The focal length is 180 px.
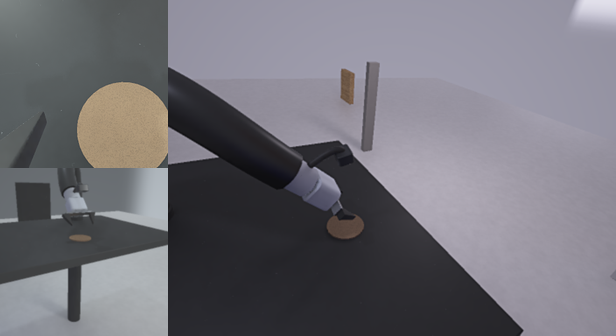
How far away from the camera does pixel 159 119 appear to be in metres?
0.16

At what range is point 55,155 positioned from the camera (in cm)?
17.1

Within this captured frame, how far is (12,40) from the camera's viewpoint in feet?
0.69

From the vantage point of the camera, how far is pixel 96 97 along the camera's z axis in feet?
0.57

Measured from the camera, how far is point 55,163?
0.17 m

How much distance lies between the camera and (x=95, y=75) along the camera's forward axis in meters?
0.18
